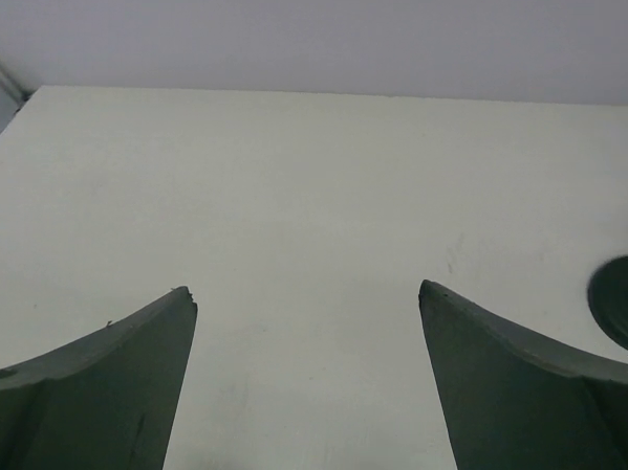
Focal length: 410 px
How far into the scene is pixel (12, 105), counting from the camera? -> Close to 83.2 centimeters.
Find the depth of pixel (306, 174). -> The depth is 57.7 centimeters.
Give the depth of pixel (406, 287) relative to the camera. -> Its depth is about 46.5 centimeters.
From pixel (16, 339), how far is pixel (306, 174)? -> My estimate is 43.3 centimeters.
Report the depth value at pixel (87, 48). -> I'd say 70.3 centimeters.
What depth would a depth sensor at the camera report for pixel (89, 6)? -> Looks like 62.9 centimeters.
